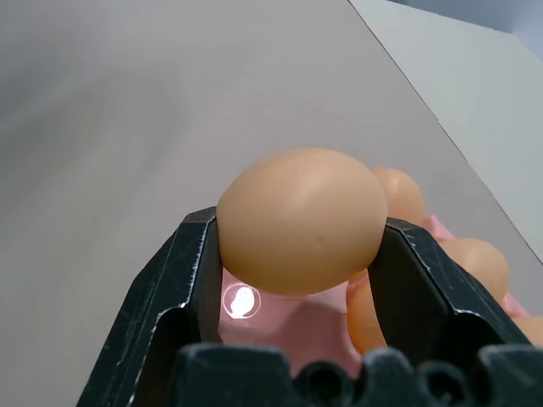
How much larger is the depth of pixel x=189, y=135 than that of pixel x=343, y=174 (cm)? 13.8 centimetres.
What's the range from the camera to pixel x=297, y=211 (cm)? 8.0 centimetres.
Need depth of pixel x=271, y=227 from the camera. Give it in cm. 8.0 centimetres.
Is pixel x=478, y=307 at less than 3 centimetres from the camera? No.
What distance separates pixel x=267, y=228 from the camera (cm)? 8.0 centimetres.
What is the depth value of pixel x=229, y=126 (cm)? 24.2 centimetres.
